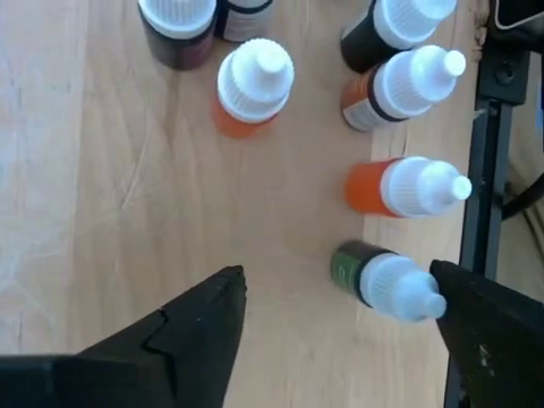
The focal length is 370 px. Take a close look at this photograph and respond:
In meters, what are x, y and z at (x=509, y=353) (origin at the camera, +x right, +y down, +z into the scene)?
(0.047, 0.030, 0.068)

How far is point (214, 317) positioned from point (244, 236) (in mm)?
47

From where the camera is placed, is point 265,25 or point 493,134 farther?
point 493,134

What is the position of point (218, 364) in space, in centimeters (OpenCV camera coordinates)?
(-1.2, 3.6, 8.3)

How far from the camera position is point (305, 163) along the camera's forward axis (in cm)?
12.7

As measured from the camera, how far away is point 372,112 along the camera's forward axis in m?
0.110

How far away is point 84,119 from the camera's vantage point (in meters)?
0.112

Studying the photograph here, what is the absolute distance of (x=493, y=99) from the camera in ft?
0.470

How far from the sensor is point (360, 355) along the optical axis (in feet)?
0.451

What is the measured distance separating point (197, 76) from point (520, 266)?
1.566ft

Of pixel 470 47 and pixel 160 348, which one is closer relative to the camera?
pixel 160 348

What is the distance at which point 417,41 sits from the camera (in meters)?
0.100

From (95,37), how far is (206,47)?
0.034m

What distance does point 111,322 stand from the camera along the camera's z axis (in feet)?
0.385

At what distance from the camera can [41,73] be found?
0.109 meters

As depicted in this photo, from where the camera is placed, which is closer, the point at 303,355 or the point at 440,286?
the point at 440,286

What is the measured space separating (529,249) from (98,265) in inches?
19.74

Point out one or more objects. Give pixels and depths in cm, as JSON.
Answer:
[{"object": "orange bottle", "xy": [404, 186], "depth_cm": 9.9}]
